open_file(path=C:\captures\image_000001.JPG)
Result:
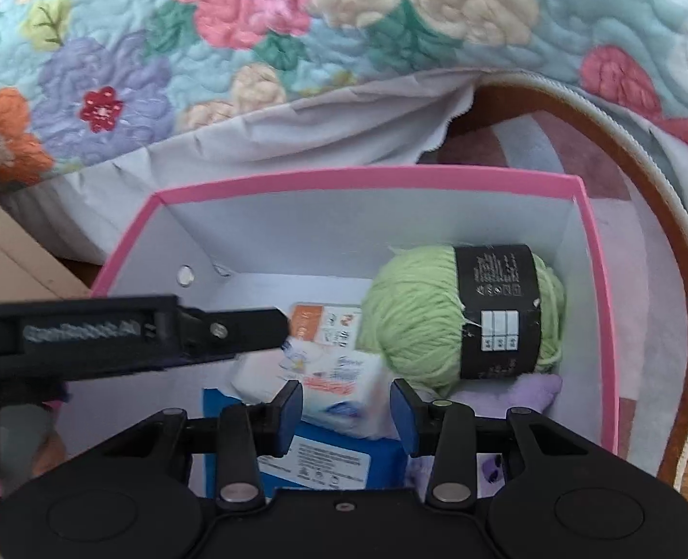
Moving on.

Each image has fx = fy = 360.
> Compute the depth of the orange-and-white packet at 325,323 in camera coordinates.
22.4 cm
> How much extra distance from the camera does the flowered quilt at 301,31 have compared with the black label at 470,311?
2.8 cm
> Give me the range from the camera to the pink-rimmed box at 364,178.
18.6 cm
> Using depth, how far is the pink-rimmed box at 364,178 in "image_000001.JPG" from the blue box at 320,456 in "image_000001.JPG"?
14.7 cm
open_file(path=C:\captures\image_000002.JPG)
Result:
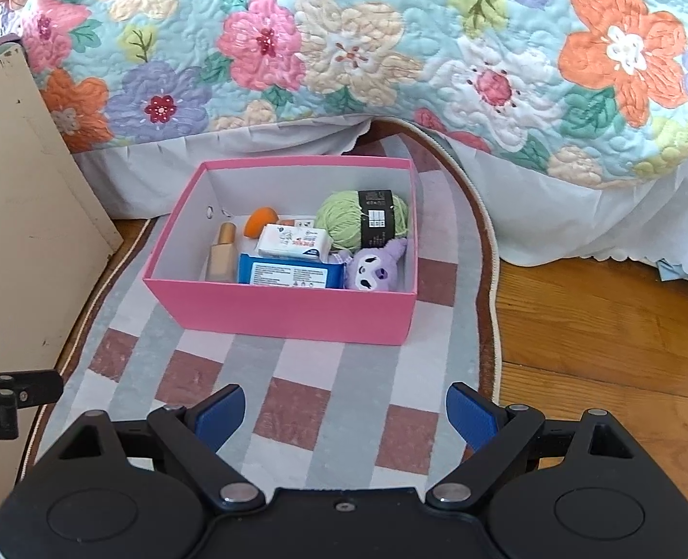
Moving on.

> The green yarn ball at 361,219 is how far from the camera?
42.5 cm
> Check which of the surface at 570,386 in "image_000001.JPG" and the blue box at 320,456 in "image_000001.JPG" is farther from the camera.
the blue box at 320,456 in "image_000001.JPG"
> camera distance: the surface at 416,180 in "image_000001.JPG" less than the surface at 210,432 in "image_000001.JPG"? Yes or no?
no
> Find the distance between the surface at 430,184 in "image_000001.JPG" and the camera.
17.7 cm
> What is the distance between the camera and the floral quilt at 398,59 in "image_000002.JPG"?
32.3 cm
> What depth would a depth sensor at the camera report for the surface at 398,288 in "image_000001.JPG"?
17.9 cm
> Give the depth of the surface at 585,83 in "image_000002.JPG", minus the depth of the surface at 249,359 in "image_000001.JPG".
3.9 cm
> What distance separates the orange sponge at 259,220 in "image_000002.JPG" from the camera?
48.2 cm
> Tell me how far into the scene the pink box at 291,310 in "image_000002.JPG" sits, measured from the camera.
35.4 cm
